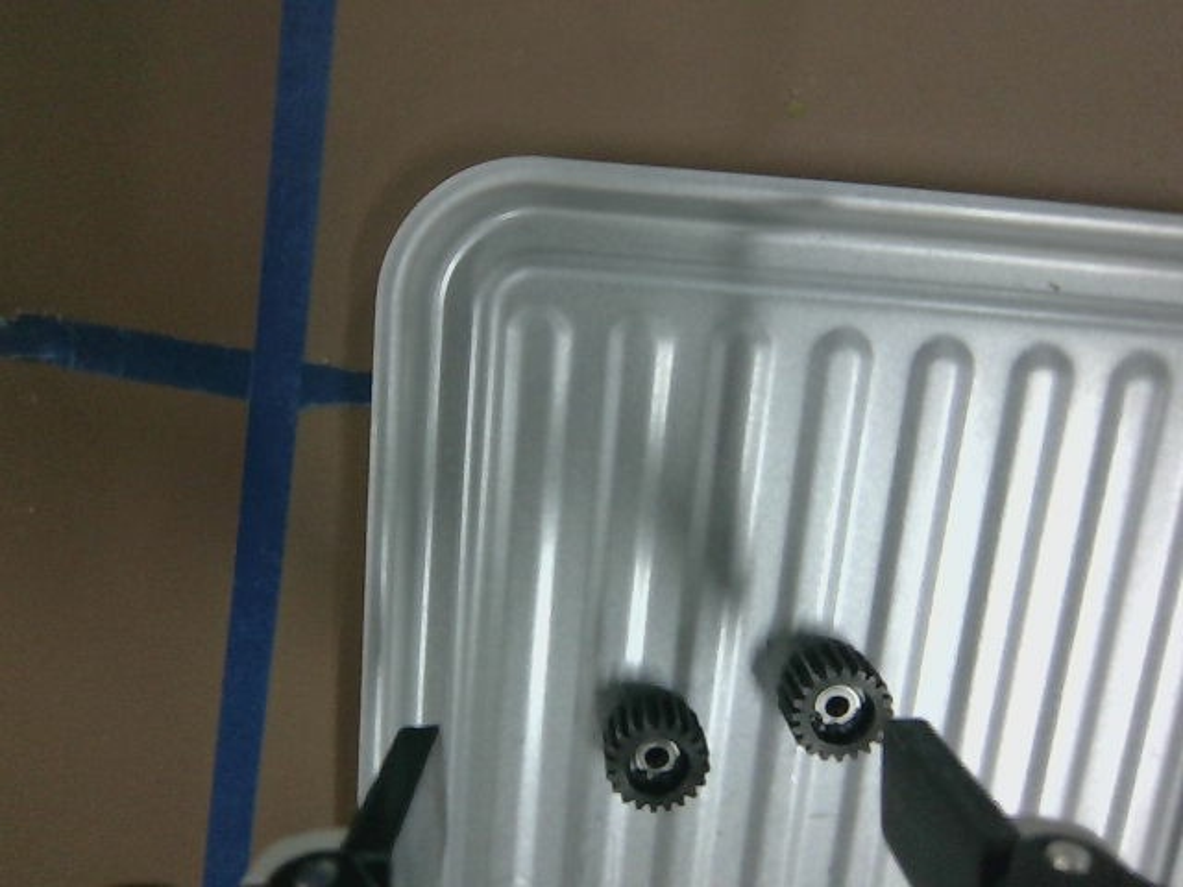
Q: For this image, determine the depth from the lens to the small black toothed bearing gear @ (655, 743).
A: ~0.178m
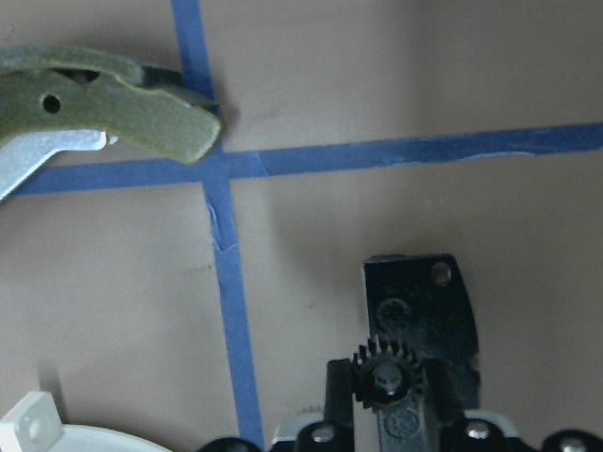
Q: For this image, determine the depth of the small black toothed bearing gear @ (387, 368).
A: ~0.148m
